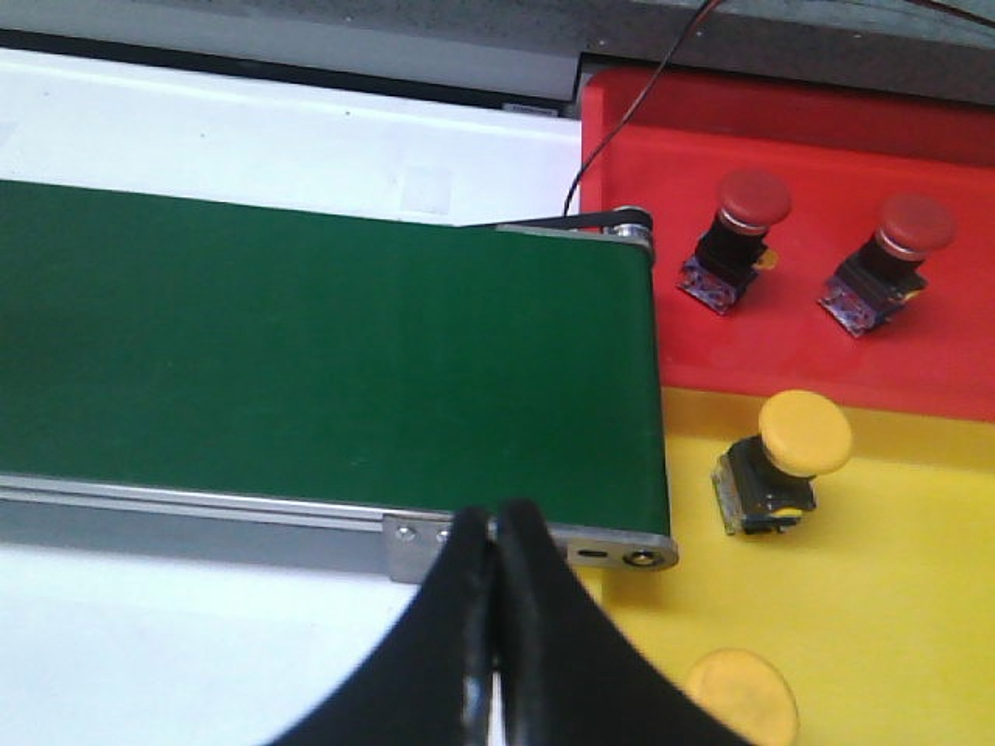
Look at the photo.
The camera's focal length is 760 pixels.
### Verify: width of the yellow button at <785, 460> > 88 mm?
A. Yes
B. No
B.

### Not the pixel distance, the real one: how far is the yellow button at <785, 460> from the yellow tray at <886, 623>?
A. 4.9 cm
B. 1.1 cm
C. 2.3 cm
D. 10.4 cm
D.

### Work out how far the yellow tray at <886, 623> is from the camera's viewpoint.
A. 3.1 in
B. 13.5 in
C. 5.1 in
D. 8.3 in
B.

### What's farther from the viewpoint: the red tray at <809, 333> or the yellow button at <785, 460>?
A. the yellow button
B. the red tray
B.

